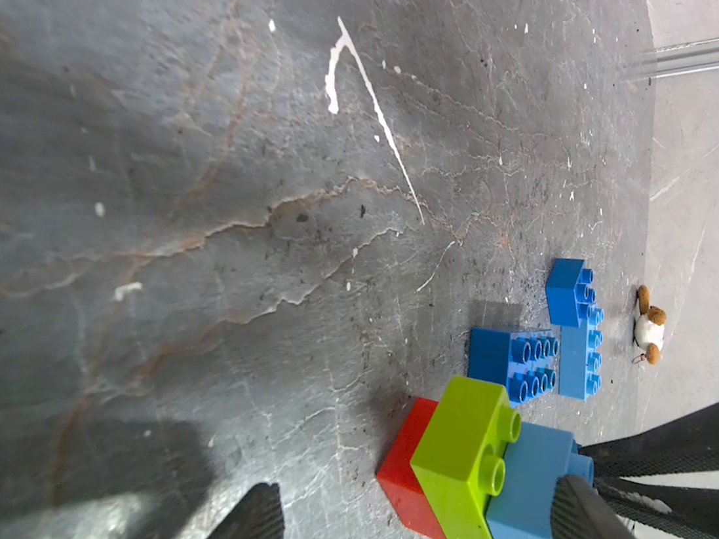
Q: Which side of the light-blue brick near (528, 498) do I nudge, left or right, so it ends up farther from the middle of the image?
A: left
Q: Swinging the camera to the right, is the light-blue brick near (528, 498) lost from view later or earlier than the middle of the current shot?
A: later
